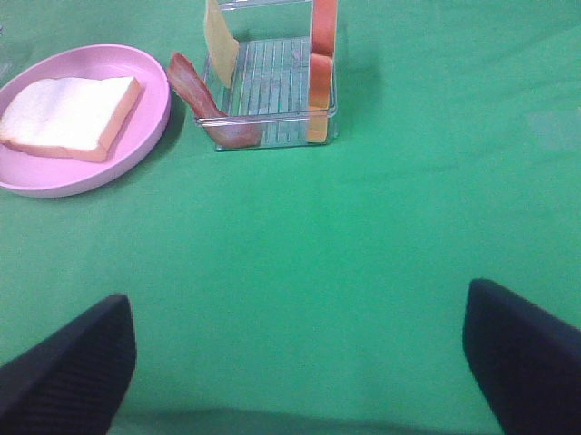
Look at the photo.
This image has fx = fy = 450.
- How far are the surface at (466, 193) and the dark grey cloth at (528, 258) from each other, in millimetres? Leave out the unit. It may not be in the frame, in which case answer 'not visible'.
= not visible
